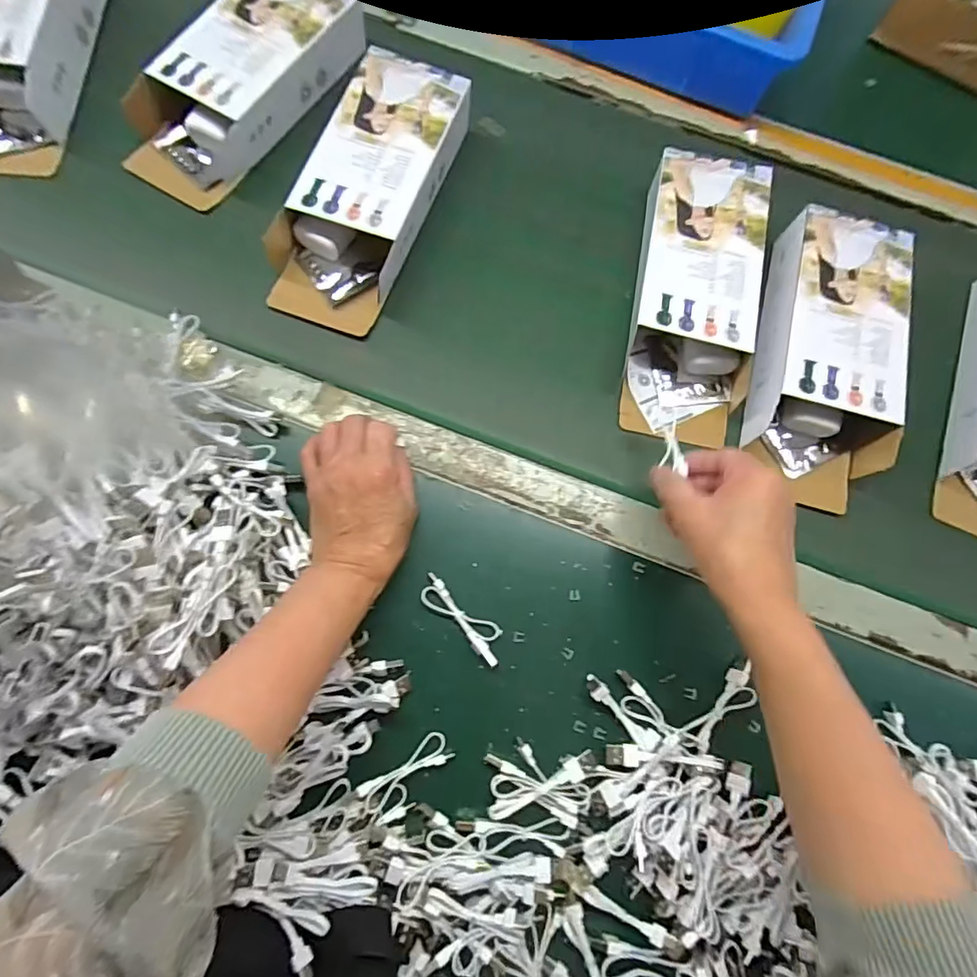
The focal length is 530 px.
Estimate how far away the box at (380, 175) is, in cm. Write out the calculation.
Edges: (423, 62), (297, 318)
True size ≈ 25.2 cm
Apparent size = sqrt((423 - 297)^2 + (318 - 62)^2) = 285 px
Depth = focal length * true size / apparent size = 530 * 25.2 / 285 = 46.9 cm
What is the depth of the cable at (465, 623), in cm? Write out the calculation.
Edges: (421, 589), (498, 662)
True size ≈ 7.8 cm
Apparent size = sqrt((498 - 421)^2 + (662 - 589)^2) = 106 px
Depth = focal length * true size / apparent size = 530 * 7.8 / 106 = 39.0 cm
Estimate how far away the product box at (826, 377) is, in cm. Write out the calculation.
Edges: (858, 216), (808, 508)
True size ≈ 25.1 cm
Apparent size = sqrt((858 - 808)^2 + (508 - 216)^2) = 296 px
Depth = focal length * true size / apparent size = 530 * 25.1 / 296 = 44.9 cm
